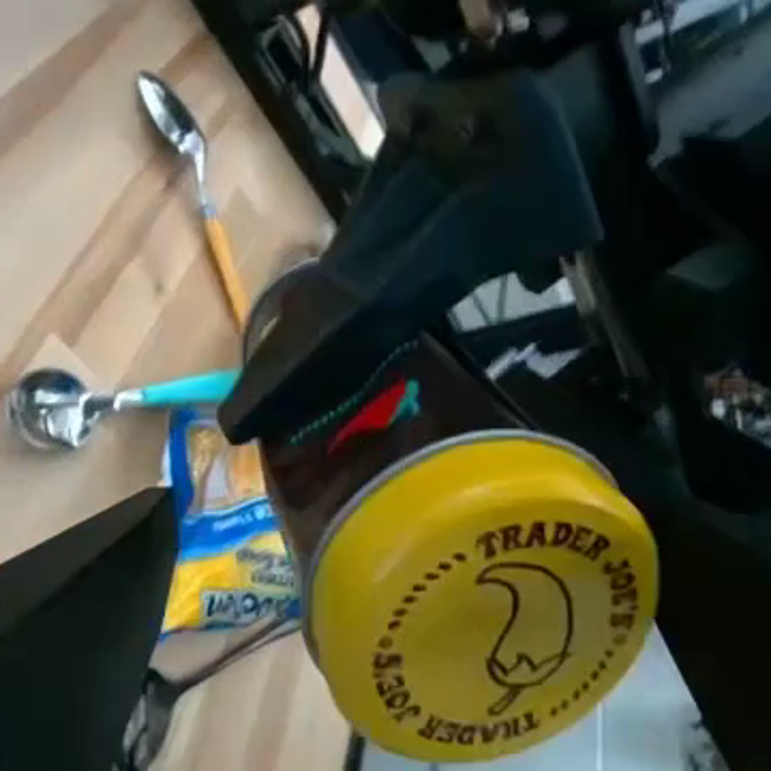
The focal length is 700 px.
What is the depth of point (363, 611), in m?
0.082
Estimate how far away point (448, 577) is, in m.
0.083
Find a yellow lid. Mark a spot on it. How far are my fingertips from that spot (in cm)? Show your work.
Where the fingertips would meet: pixel (406, 513), depth: about 11.0 cm
Yellow lid: pixel (487, 581), depth: about 8.5 cm
Ahead = object depth - fingertip depth = 8.5 - 11.0 = -2.5 cm
Right of the fingertips: about 0.8 cm
Down from the fingertips: about 0.4 cm
Straight-line distance = sqrt(ahead^2 + right^2 + down^2) = sqrt((-2.5)^2 + 0.8^2 + 0.4^2) = 2.7 cm
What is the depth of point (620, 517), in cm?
8.5
